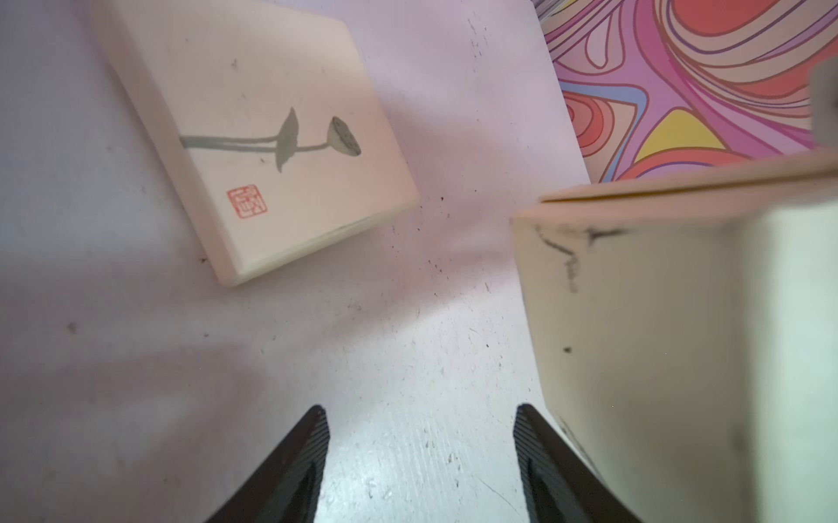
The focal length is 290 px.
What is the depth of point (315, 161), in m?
0.109
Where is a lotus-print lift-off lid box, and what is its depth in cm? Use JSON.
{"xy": [245, 79], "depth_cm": 9.8}
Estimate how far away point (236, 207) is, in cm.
8.7
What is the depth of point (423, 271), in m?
0.188
